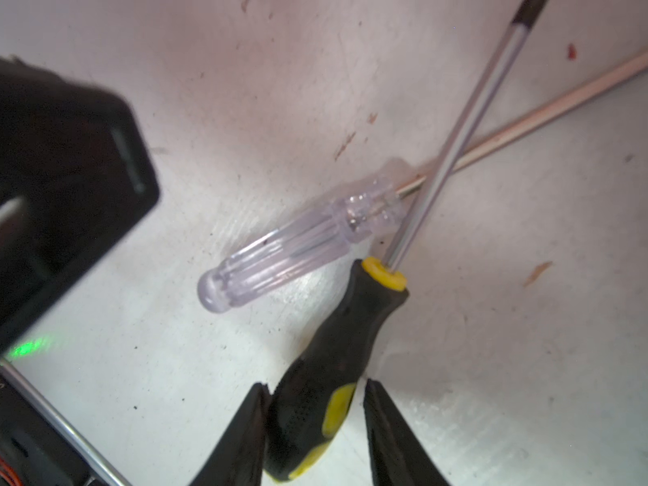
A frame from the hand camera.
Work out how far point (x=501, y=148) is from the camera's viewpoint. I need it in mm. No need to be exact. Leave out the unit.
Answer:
80
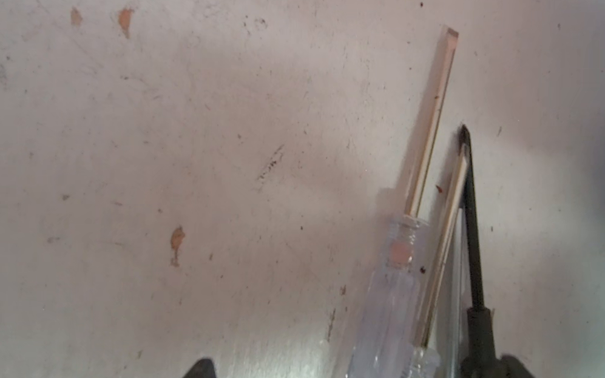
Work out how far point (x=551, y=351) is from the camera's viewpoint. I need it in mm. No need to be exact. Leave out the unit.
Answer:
168
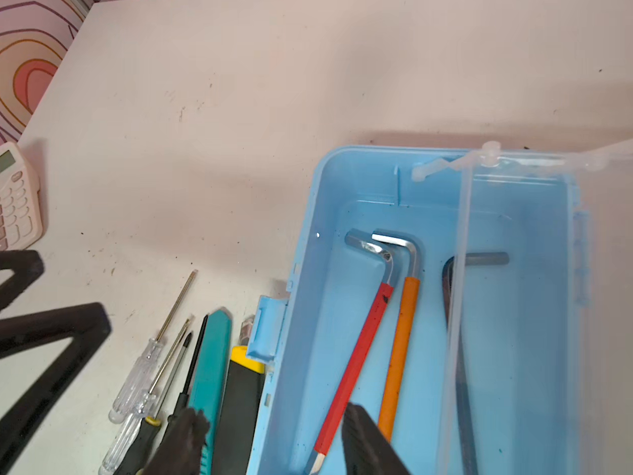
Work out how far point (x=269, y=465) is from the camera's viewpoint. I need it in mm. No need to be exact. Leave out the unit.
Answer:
218
